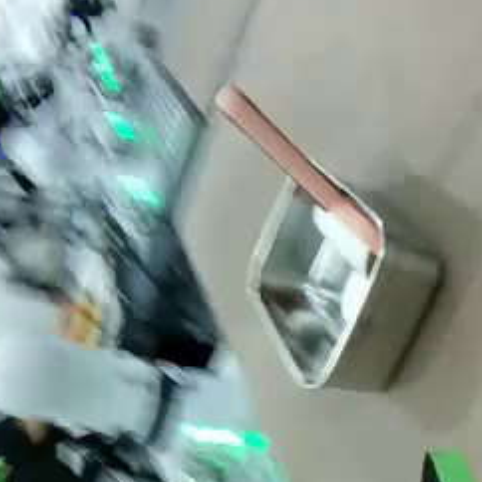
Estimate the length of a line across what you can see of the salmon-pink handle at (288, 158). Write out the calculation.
True size: about 14.6 cm
Edge pixels: (220, 90), (381, 250)
Apparent size = sqrt((381 - 220)^2 + (250 - 90)^2) = 227 px
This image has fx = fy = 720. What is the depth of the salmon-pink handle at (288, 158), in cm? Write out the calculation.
Depth = focal length * true size / apparent size = 720 * 14.6 / 227 = 46.3 cm
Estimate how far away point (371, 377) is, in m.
0.476
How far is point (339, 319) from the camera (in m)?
0.581
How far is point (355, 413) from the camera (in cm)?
52.3
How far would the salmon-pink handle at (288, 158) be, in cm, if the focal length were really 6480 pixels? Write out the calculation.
Depth = focal length * true size / apparent size = 6480 * 14.6 / 227 = 416.8 cm
